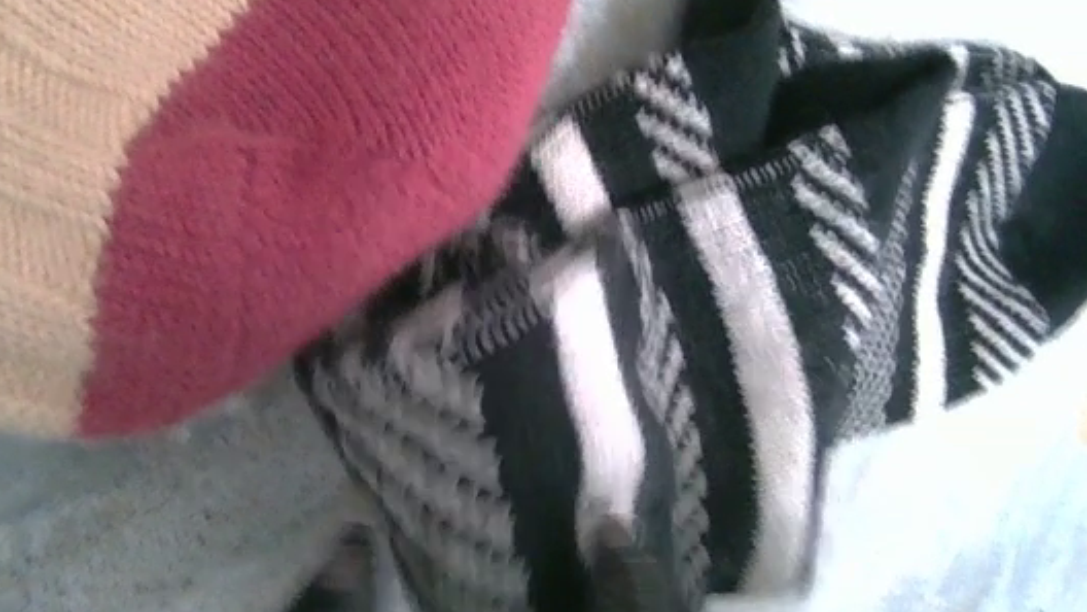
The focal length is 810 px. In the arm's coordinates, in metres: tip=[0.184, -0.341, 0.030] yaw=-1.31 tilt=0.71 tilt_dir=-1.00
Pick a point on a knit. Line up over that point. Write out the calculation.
Knit: at (167, 77)
Spot straight below the gripper: (484, 564)
Offset right in the image ~ -0.027 m
Offset up in the image ~ 0.056 m
Image right, in the arm's axes = (cos(yaw), sin(yaw)) = (cos(-1.31), sin(-1.31)) = (0.258, -0.966)
Image up, in the arm's axes = (-sin(yaw), cos(yaw)) = (0.966, 0.258)
Move = offset right * image right + offset up * image up = -0.027 * (0.258, -0.966) + 0.056 * (0.966, 0.258) = (0.047, 0.041) m
Goal = tip + move = (0.184, -0.341) + (0.047, 0.041) = (0.231, -0.300) m
Distance to move = sqrt(0.047**2 + 0.041**2) = 0.062 m
Already lined up (within 0.02 m)? 0.062 >= 0.02, so no
